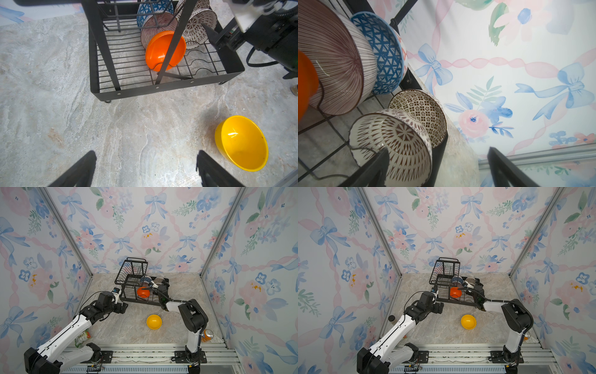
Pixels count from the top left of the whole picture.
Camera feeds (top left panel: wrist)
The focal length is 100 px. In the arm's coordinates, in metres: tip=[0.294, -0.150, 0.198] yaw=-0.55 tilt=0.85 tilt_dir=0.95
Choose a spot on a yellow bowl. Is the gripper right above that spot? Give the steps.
Yellow bowl: pixel (242, 142)
Spot straight below the gripper: (140, 146)
Error right in the picture: about 0.270 m
Error up in the picture: about 0.006 m
Picture right, in the arm's axes = (cos(yaw), sin(yaw)) = (cos(-0.55), sin(-0.55)) = (0.853, -0.523)
Picture up, in the arm's axes = (-sin(yaw), cos(yaw)) = (0.523, 0.853)
Move = error right * picture right + error up * picture up = 0.270 * (0.853, -0.523) + 0.006 * (0.523, 0.853) = (0.233, -0.136) m
New position = tip + move = (0.294, -0.150) + (0.233, -0.136) = (0.527, -0.286) m
Distance to move = sqrt(0.233^2 + (-0.136)^2) = 0.270 m
Lined up (within 0.02 m)? 0.270 >= 0.02, so no
